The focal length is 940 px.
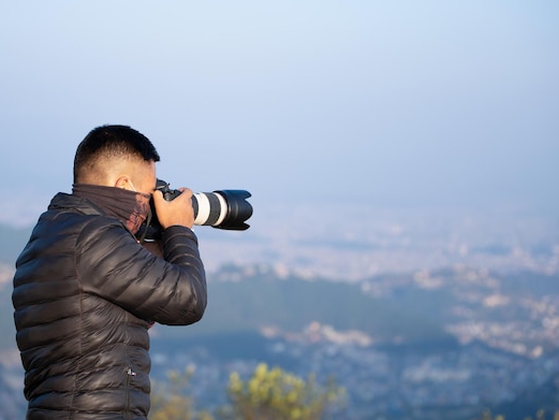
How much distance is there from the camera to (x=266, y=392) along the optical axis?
854 centimetres

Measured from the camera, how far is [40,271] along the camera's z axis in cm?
190

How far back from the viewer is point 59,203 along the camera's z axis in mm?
1980

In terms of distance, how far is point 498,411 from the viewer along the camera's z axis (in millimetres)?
24419

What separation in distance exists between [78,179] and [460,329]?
137 ft

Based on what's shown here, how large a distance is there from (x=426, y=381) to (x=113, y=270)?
30174 mm

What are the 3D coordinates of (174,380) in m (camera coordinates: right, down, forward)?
(-0.99, 1.60, 8.80)

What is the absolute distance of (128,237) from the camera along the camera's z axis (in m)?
1.92

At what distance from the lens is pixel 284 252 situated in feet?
198

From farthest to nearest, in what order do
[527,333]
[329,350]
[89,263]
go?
[527,333], [329,350], [89,263]

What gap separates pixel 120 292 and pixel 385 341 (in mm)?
34440

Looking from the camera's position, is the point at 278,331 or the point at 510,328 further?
the point at 510,328

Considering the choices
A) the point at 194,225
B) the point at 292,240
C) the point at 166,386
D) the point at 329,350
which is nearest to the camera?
the point at 194,225

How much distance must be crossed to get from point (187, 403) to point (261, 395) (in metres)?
0.79

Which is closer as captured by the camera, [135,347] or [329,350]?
[135,347]

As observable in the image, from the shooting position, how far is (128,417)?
1.92m

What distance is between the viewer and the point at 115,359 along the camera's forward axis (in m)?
1.90

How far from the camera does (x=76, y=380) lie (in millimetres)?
1878

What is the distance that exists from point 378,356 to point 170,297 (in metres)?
32.9

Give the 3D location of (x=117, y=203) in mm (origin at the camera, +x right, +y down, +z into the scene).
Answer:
(-346, -14, 1998)

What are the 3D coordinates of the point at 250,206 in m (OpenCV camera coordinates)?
(-0.07, -0.01, 2.38)

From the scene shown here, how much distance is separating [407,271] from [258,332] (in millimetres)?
20530

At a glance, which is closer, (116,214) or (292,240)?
(116,214)
